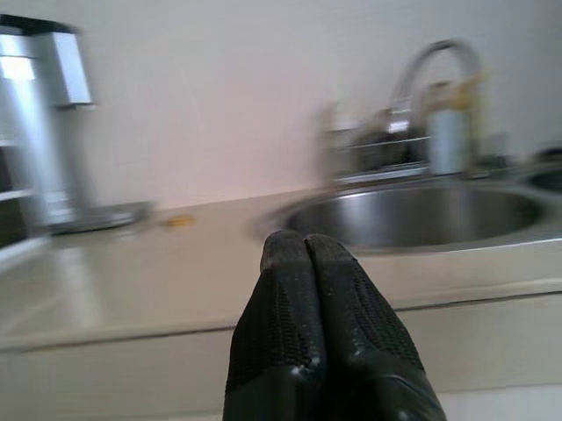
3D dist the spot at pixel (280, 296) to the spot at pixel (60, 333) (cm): 27
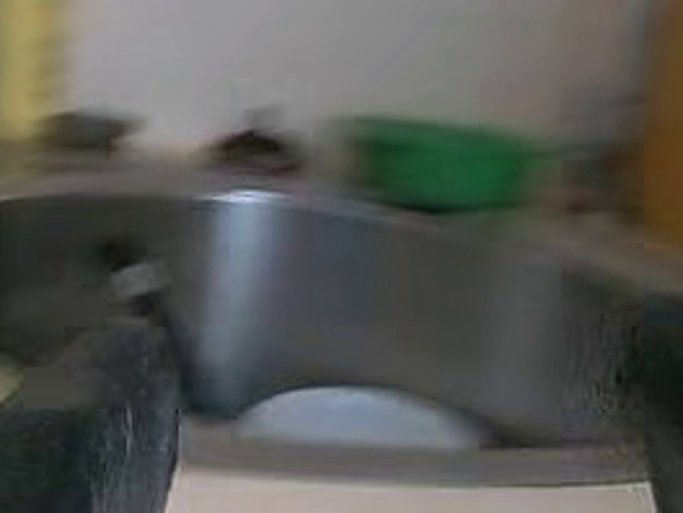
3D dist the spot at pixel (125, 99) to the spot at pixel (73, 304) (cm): 18
